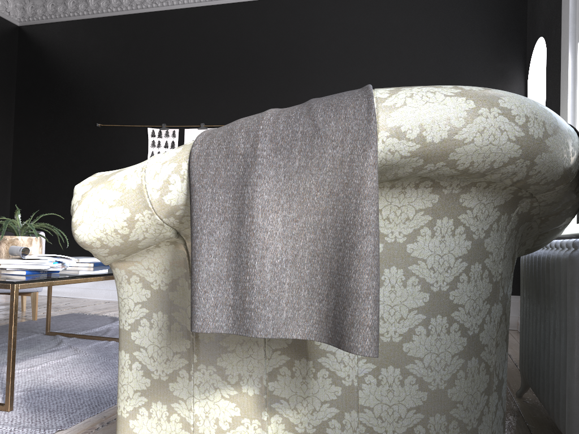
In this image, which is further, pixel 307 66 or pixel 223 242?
pixel 307 66

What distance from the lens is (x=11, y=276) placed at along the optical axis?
7.93ft

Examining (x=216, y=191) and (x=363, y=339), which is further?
(x=216, y=191)

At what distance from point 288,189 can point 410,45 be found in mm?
4749

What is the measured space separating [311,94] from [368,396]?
4.69 meters

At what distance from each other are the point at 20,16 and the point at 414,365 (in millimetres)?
7307

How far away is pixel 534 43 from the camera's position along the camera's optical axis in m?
4.55

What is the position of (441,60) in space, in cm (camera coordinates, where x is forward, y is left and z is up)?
(513, -156, 170)

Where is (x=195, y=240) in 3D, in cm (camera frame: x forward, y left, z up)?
(103, 19, -3)

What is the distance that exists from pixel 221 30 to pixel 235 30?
0.58 ft

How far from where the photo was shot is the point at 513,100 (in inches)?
41.2

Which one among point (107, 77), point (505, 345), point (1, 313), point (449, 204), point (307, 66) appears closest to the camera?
point (449, 204)

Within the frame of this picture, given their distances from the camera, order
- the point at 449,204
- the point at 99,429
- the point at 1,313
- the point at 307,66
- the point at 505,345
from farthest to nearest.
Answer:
the point at 307,66 → the point at 1,313 → the point at 99,429 → the point at 505,345 → the point at 449,204

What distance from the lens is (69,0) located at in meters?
6.34

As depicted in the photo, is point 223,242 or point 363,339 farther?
point 223,242

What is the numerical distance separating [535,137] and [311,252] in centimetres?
53

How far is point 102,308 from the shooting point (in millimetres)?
5345

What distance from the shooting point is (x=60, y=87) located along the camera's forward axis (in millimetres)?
6423

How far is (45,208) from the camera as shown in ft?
21.1

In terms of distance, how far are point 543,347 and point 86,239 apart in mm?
1871

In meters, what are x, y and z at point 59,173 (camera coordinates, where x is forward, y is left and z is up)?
(6.38, 2.93, 0.68)

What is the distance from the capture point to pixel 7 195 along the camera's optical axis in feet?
21.4

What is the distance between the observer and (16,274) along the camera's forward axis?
2.52 m
